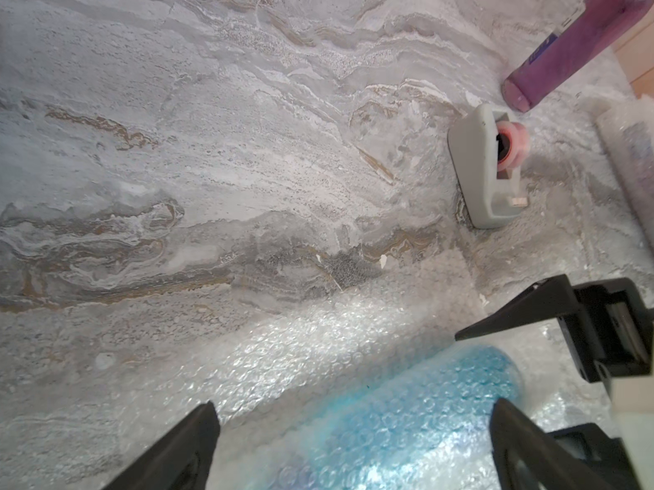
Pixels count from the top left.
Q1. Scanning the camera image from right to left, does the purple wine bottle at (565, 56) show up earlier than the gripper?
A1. yes

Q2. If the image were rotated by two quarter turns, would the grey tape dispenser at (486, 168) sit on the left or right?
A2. left

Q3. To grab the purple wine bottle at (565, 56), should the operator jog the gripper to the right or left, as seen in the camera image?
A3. right

